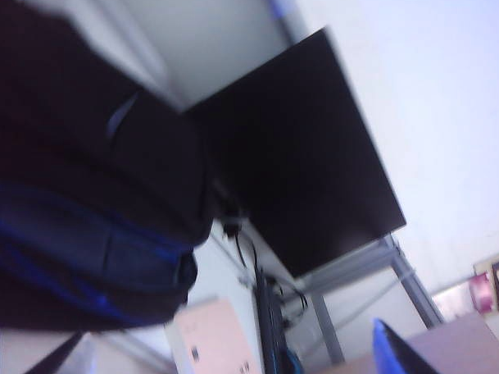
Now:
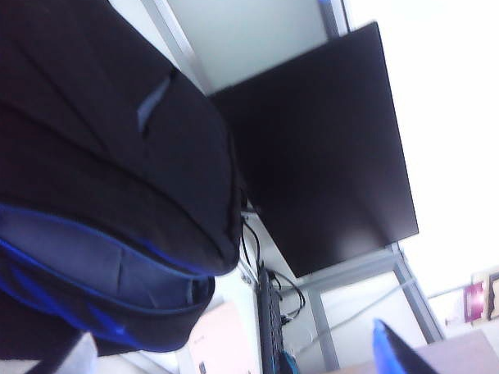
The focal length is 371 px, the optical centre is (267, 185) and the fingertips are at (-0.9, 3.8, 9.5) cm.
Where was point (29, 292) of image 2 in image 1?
[25, 268]
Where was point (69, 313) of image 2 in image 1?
[59, 286]
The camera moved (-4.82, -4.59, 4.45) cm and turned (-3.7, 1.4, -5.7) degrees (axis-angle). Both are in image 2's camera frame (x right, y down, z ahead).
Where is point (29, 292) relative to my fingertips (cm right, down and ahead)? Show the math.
Match in image 1: (25, 268)
Lens distortion: small
Corrected for the turn = (25, 268) rotated by (3.7, -1.4, 5.7) degrees = (9, 219)
Disparity in y = 219 - 292 = -73 px
Pixels from centre = 219 - 185 = 34 px
Depth = (focal length * move down - pixels from centre * move ahead) / disparity = (371 * (-4.59) - 34 * 4.45) / (-73) = (-1702.89 - 151.3) / (-73) = -1854.19 / (-73) = 25.4 cm
Right of the camera ~ -16.2 cm
Down from the camera ~ 7.2 cm
From the fingertips = (right, down, depth) - fingertips = (-16.2, 7.2, 25.4) - (-0.9, 3.8, 9.5) = (-15.3, 3.4, 15.9) cm
Between the fingers? no
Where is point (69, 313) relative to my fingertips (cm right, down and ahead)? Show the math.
Match in image 1: (59, 286)
Lens distortion: small
Corrected for the turn = (59, 286) rotated by (3.7, -1.4, 5.7) degrees = (42, 240)
Disparity in y = 240 - 313 = -73 px
Pixels from centre = 240 - 185 = 55 px
Depth = (focal length * move down - pixels from centre * move ahead) / disparity = (371 * (-4.59) - 55 * 4.45) / (-73) = (-1702.89 - 244.75) / (-73) = -1947.64 / (-73) = 26.7 cm
Right of the camera = (x - centre x) * depth / focal length = (69 - 267) * 26.7 / 371 = -14.2 cm
Down from the camera = (y - centre y) * depth / focal length = (313 - 185) * 26.7 / 371 = 9.2 cm
From the fingertips = (right, down, depth) - fingertips = (-14.2, 9.2, 26.7) - (-0.9, 3.8, 9.5) = (-13.3, 5.4, 17.2) cm
Between the fingers? no
